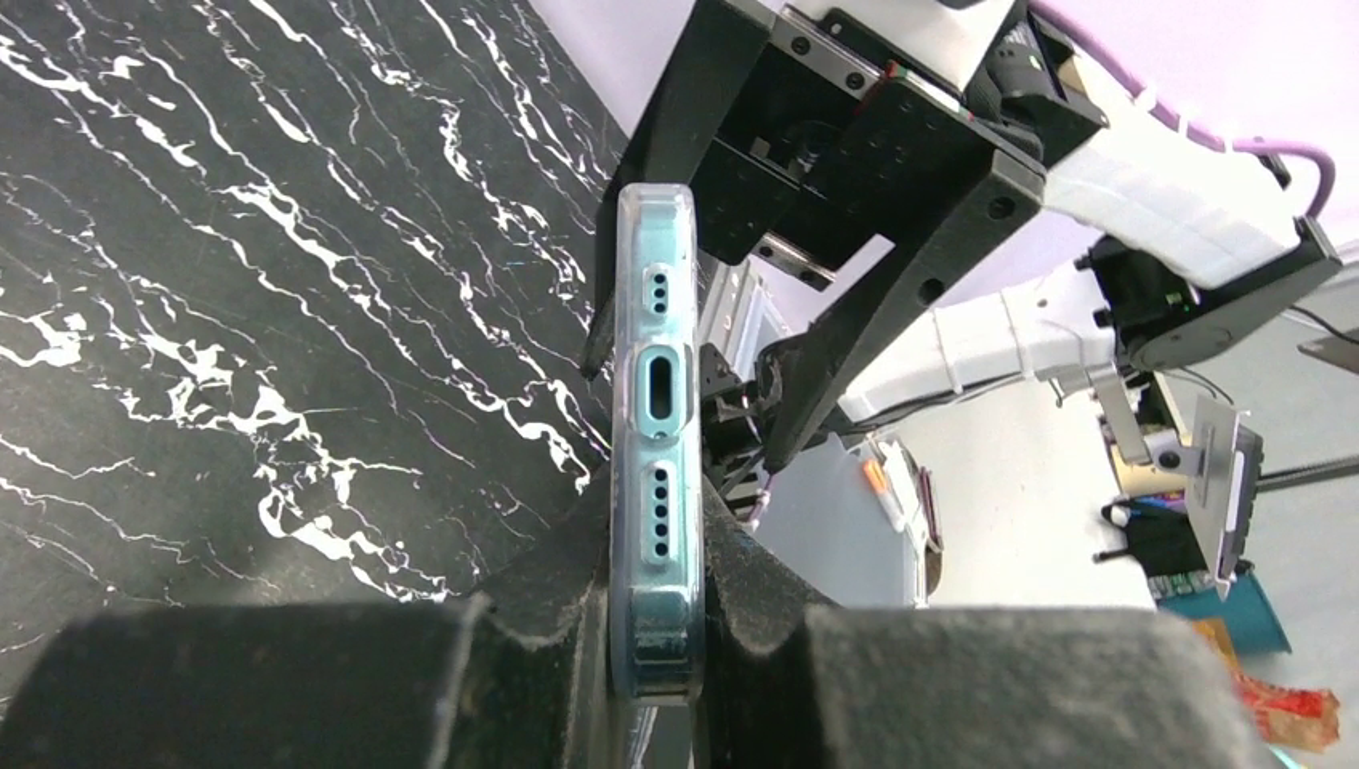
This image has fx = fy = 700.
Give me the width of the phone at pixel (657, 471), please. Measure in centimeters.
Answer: 1.1 centimeters
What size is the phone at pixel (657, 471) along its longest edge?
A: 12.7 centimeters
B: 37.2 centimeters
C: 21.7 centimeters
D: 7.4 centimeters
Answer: D
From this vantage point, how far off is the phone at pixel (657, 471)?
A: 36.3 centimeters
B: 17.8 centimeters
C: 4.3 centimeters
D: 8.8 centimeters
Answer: D
